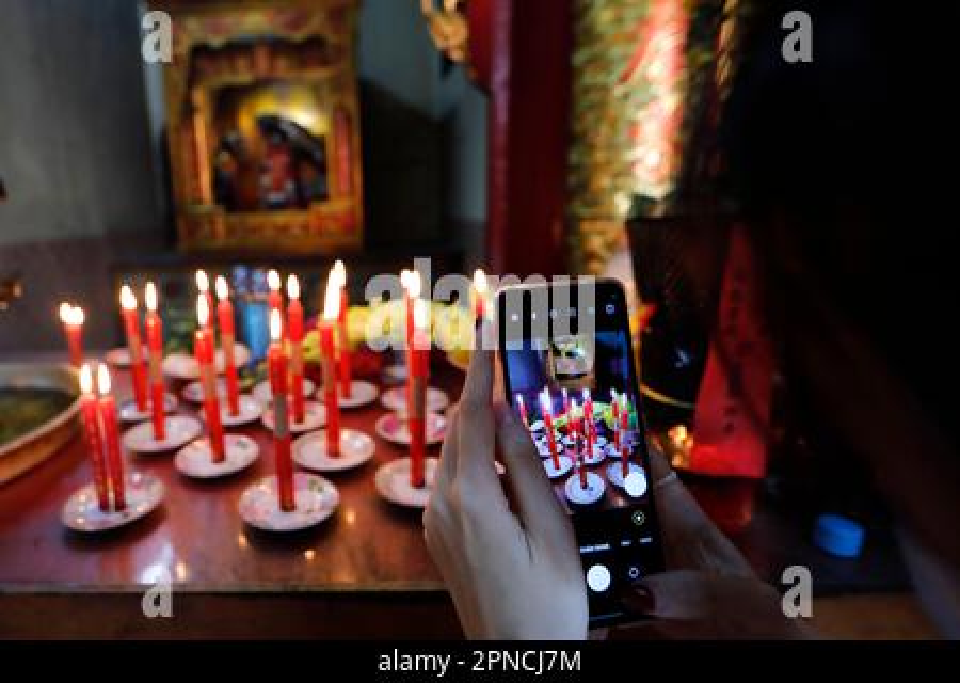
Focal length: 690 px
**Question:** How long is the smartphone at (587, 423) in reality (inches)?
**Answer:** About 6.4 inches

